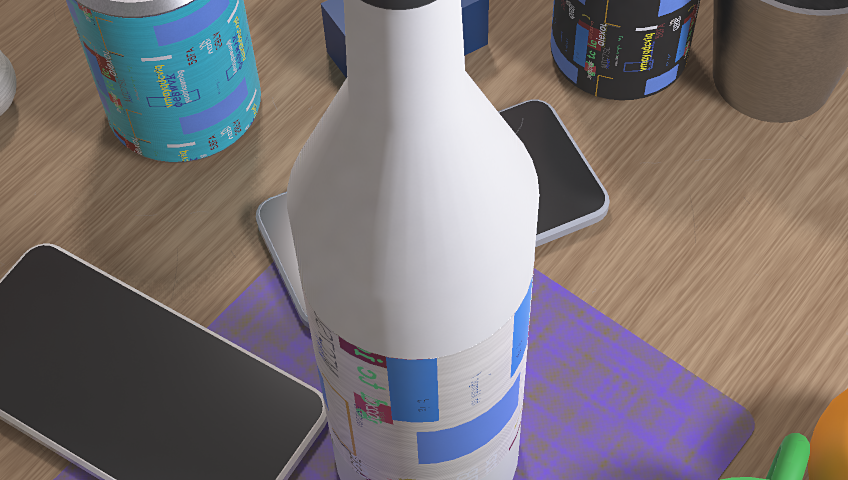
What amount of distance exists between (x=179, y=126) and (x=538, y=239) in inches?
6.65

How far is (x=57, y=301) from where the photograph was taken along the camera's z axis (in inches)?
24.13

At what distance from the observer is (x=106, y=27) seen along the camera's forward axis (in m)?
0.580

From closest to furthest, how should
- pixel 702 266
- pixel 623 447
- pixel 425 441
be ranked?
pixel 425 441 → pixel 623 447 → pixel 702 266

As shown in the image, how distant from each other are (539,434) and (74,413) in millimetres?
193

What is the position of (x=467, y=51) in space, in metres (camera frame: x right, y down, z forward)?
(0.021, -0.092, 0.691)

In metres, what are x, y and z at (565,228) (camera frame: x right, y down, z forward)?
(0.063, -0.005, 0.628)

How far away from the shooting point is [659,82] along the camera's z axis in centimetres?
66.3

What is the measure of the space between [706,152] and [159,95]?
9.92 inches

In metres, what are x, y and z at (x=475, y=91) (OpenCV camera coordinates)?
(0.014, -0.041, 0.388)

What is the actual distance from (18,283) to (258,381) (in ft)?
0.391

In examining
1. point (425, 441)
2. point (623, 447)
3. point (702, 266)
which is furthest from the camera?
point (702, 266)

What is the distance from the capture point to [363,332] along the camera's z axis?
0.426 meters

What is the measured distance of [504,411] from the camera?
497mm

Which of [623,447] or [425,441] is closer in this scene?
[425,441]

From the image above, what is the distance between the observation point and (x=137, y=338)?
602 mm

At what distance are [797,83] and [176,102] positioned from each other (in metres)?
0.277

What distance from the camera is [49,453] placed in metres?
0.584

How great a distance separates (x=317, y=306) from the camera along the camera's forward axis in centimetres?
43.7

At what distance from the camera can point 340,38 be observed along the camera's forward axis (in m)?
0.664

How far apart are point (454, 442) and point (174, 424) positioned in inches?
5.69

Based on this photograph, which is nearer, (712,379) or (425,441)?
(425,441)

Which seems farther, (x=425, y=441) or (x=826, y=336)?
(x=826, y=336)
